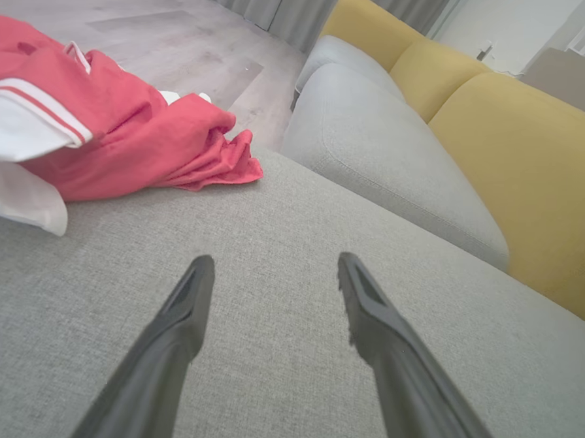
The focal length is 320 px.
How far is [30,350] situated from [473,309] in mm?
401

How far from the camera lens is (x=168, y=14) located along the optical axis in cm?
212.7

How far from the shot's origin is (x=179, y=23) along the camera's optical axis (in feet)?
6.783

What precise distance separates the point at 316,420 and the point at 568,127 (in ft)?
3.604

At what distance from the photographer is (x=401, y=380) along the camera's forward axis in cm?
6.4

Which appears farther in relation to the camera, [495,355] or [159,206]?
[495,355]

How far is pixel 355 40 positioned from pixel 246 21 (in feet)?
4.413

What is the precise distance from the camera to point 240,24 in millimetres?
3057

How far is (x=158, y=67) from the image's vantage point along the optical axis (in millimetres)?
1412

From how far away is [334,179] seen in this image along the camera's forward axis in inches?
26.30

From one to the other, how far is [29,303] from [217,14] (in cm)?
340.7

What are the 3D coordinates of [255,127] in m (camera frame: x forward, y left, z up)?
(1.442, 0.168, 0.409)

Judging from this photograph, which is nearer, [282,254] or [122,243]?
[122,243]

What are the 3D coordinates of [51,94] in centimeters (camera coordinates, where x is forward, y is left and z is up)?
(17.6, 13.9, 7.2)

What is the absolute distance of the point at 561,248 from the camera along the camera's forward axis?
0.730 m

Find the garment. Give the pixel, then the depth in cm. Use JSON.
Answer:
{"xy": [130, 131], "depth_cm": 24.7}

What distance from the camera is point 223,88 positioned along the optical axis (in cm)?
161.4

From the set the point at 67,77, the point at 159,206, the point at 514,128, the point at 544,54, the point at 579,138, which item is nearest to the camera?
the point at 67,77
